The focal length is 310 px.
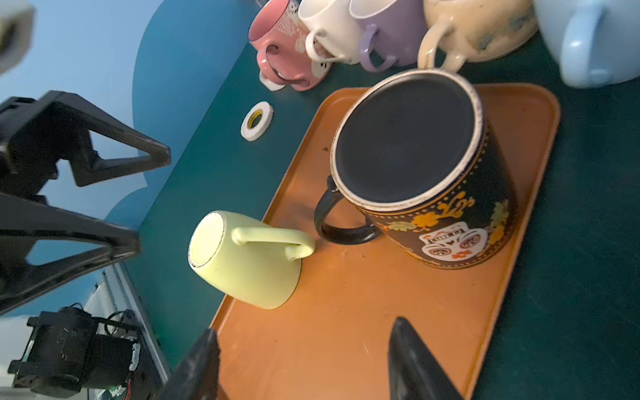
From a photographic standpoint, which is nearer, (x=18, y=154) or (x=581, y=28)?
(x=18, y=154)

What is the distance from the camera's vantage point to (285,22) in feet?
1.29

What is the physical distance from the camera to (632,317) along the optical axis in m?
0.20

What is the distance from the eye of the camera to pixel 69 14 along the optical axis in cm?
51.3

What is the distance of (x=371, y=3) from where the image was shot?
1.196ft

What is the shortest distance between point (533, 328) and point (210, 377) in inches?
8.66

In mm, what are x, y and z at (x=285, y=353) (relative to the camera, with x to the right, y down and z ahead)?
(-37, 143, 322)

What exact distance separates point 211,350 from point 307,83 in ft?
1.43

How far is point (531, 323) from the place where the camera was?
227 mm

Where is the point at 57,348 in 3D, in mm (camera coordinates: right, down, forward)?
(-320, 168, 355)

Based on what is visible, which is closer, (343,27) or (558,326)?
(558,326)

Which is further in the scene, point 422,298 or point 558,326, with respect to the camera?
point 422,298

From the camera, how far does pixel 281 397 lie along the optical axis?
12.09 inches

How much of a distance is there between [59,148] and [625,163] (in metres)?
0.39

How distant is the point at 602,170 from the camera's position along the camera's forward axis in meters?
0.24

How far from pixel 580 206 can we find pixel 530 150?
5.2cm

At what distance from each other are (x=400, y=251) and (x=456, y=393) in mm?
222

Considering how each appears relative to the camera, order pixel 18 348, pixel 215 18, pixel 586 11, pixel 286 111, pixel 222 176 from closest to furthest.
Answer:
1. pixel 586 11
2. pixel 18 348
3. pixel 286 111
4. pixel 222 176
5. pixel 215 18

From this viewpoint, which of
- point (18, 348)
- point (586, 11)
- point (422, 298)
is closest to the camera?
point (586, 11)

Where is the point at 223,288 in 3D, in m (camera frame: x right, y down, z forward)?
(-0.098, 0.081, 0.305)

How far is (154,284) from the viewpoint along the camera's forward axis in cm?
52.8

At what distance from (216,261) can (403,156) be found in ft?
0.62

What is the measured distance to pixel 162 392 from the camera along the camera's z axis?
0.07 metres
